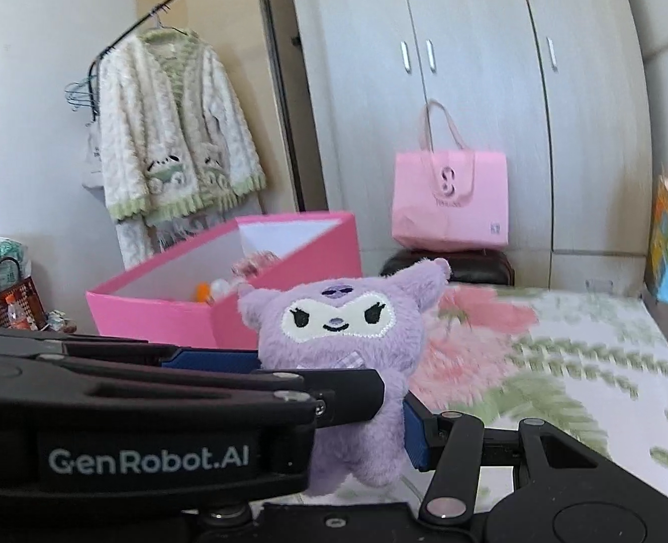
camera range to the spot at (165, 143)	99.4 centimeters
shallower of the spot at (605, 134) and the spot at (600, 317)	the spot at (600, 317)
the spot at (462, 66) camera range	90.4 centimeters
